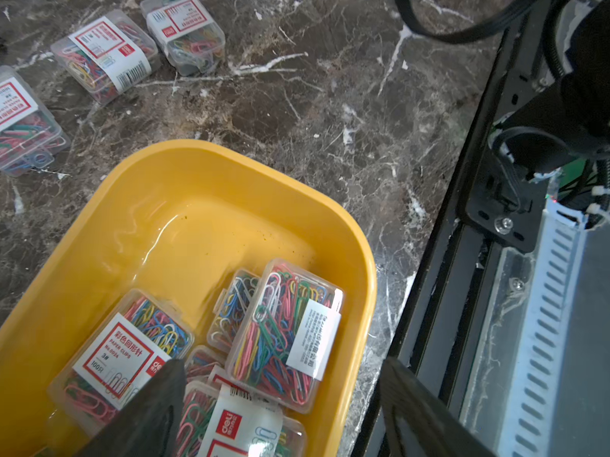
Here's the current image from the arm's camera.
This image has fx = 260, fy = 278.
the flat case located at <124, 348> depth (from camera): 144 millimetres
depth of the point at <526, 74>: 312 millimetres
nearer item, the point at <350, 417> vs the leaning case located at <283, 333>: The leaning case located at <283, 333>
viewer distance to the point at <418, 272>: 237 millimetres
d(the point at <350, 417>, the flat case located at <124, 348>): 158 millimetres
